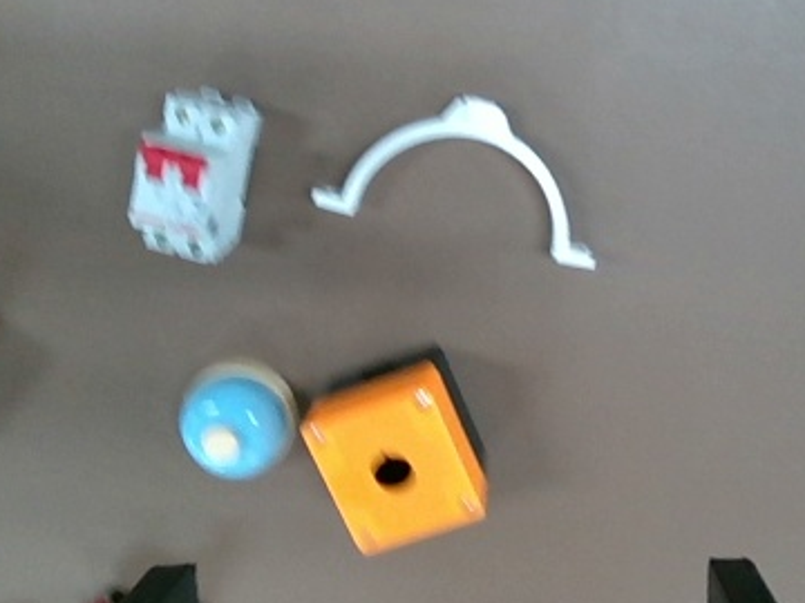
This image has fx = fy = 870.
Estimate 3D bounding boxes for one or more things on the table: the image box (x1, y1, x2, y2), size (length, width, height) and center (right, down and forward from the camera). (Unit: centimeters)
white circuit breaker: [127, 87, 262, 264], [8.3, 4.3, 6.8], [-10.1, -6.5, 45.3] cm
white plastic handle: [311, 96, 597, 270], [14.8, 7.2, 1.9], [3.3, -7.2, 45.6] cm
blue round push button: [179, 362, 297, 480], [6.1, 5.4, 4.4], [-8.9, 6.3, 50.7] cm

